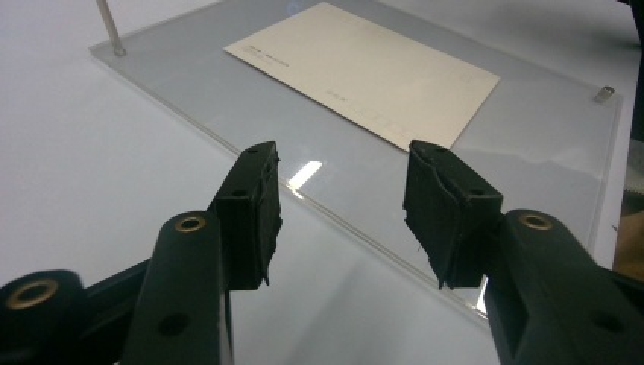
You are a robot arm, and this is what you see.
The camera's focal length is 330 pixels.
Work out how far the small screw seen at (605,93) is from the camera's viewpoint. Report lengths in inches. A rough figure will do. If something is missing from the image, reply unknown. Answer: 11in
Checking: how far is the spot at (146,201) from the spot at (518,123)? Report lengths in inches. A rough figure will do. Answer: 10in
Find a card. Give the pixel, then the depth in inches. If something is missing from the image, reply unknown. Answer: (365,69), 10in
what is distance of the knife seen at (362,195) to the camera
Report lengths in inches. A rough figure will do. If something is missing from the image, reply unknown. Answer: unknown
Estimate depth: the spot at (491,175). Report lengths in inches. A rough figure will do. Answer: 8in
